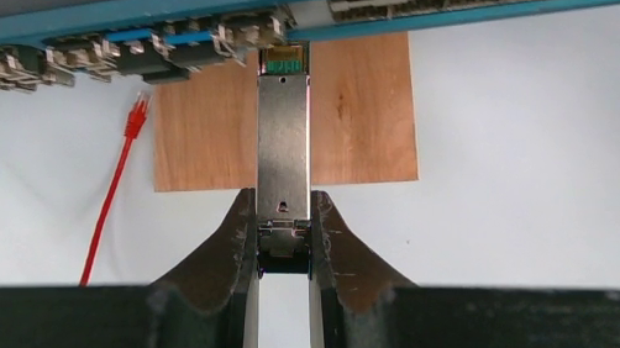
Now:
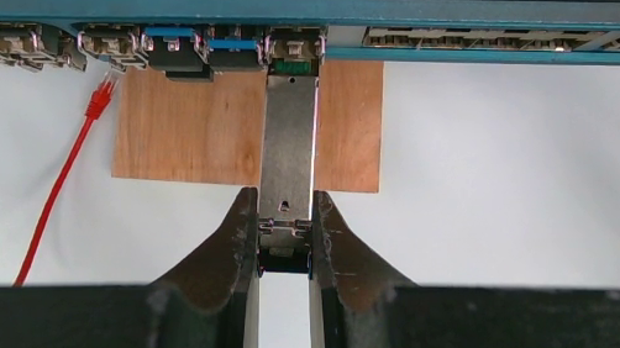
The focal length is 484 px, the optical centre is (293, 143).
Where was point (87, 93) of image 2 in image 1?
[123, 114]
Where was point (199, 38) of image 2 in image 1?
[157, 37]
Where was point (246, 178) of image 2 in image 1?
hidden
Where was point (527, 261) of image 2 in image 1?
[590, 234]
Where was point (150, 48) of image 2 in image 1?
[115, 54]
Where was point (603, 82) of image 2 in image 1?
out of view
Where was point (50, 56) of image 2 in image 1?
[31, 75]
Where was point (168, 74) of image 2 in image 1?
[145, 78]
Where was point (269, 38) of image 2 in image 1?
[225, 27]
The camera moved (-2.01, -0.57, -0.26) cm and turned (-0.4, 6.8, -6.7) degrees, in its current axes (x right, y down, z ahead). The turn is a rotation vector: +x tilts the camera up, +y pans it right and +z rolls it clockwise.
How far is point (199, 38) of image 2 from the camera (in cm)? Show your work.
In image 1: (157, 37)
Lens distortion: small
Without the rotation = (157, 37) rotated by (0.4, -6.8, 6.7) degrees = (107, 10)
Parallax in x = 107 - 199 = -92 px
Pixels from centre = 107 - 293 = -186 px
Depth = (focal length * move right - pixels from centre * move ahead) / parallax = (484 * (-2.01) - (-186) * (-0.26)) / (-92) = (-972.84 - 48.36) / (-92) = -1021.2 / (-92) = 11.1 cm
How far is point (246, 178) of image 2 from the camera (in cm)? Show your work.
In image 1: hidden, so can't triangulate
Depth by eye: about 39.4 cm
